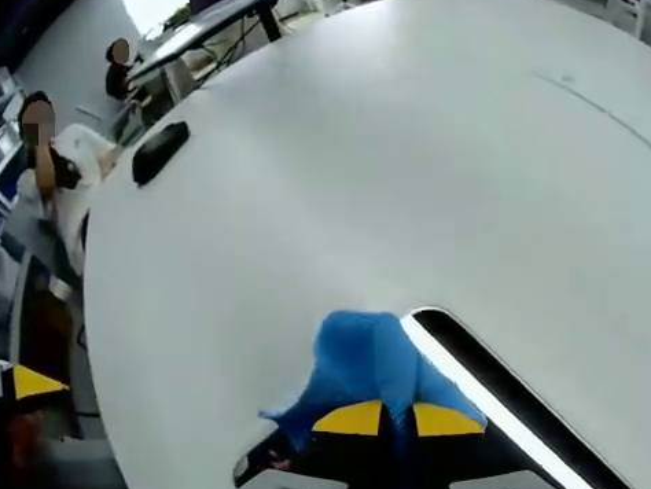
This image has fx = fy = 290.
what is distance of the blue cloth near [364, 366] to the camera
Give it in inches. Format: JSON
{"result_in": 4.4}

How far off is pixel [368, 427] from whoever took this picture in inches? Format: JSON
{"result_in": 3.2}

How far from the camera would you say pixel [166, 394] is in inches? Format: JSON
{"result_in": 6.7}

Pixel [166, 394] is how far from the blue cloth near [364, 366] in inches? Format: JSON
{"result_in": 6.3}

Where along the depth axis is pixel [370, 149], counting from the camera in inches? Format: JSON
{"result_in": 8.4}

